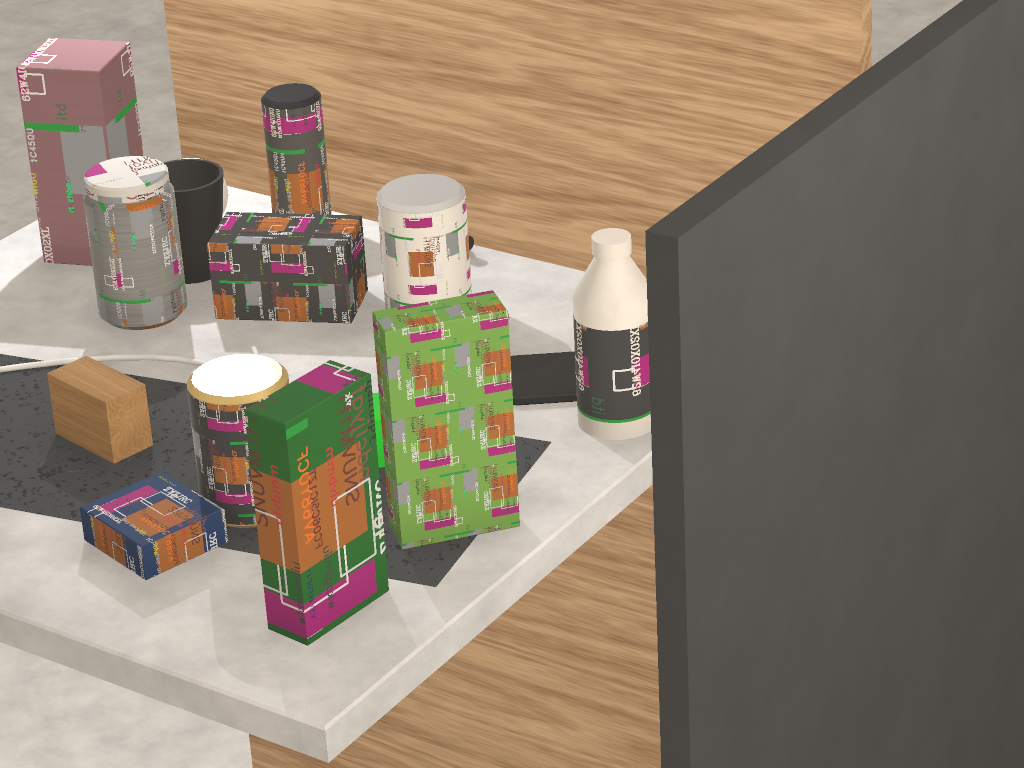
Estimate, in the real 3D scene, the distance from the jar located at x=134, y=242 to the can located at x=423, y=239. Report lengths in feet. approximately 0.8 ft
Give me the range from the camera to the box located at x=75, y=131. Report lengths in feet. approximately 7.7 ft
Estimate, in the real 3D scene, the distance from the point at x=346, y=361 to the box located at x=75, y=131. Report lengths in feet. approximately 1.1 ft
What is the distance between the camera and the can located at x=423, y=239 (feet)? approximately 7.3 ft
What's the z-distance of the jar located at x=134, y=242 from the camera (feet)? approximately 7.4 ft
